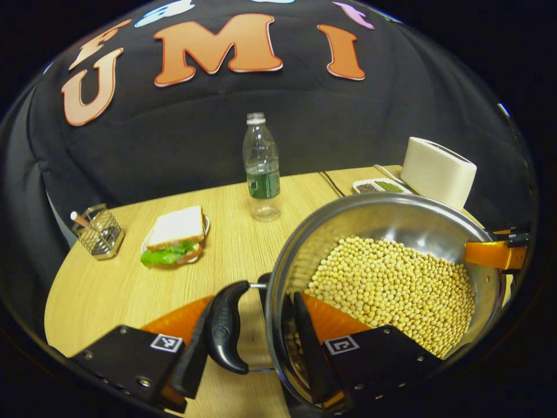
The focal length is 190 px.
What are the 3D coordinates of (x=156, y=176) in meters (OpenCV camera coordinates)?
(-0.379, -0.120, 0.475)

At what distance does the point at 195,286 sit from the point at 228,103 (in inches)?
18.74

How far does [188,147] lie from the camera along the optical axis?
446 mm

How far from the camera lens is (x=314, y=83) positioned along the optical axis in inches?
15.14

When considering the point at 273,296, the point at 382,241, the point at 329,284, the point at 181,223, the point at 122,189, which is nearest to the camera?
the point at 273,296

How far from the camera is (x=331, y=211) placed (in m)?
0.176

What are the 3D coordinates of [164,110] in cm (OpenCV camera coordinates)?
(-29.6, -30.9, 35.6)

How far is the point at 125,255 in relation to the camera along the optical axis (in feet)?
0.833

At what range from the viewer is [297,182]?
1.474 ft

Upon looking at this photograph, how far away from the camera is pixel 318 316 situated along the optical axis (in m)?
0.096

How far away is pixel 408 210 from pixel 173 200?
1.615 feet

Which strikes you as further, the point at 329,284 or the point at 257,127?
the point at 257,127

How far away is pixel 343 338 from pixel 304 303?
5.0 centimetres

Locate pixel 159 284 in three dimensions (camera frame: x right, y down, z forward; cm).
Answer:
(-18.1, 13.5, 22.0)

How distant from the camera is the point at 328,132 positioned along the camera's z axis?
46.7 cm

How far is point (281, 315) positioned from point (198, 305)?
5.7 cm

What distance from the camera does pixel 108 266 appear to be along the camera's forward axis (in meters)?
0.223

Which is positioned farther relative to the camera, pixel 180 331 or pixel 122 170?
pixel 122 170

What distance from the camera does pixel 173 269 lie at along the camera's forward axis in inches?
9.77

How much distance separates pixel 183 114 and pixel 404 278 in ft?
1.927

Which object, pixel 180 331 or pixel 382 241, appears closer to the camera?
pixel 180 331

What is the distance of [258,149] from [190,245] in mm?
198

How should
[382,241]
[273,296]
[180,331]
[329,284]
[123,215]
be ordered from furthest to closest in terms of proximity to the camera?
1. [123,215]
2. [382,241]
3. [329,284]
4. [273,296]
5. [180,331]
